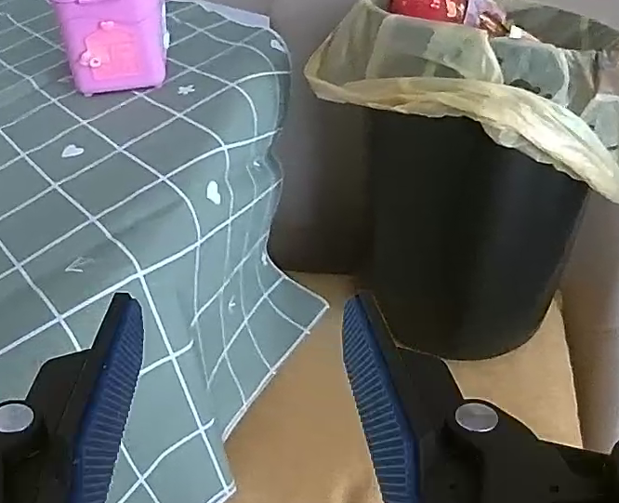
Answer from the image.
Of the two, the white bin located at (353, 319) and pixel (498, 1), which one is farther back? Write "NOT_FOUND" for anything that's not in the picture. NOT_FOUND
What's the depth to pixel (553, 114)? 0.316 m.
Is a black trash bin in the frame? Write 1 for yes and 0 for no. 1
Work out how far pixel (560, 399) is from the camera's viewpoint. 0.481 m.
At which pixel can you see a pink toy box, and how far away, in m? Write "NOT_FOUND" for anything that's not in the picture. (112, 25), 0.353 m
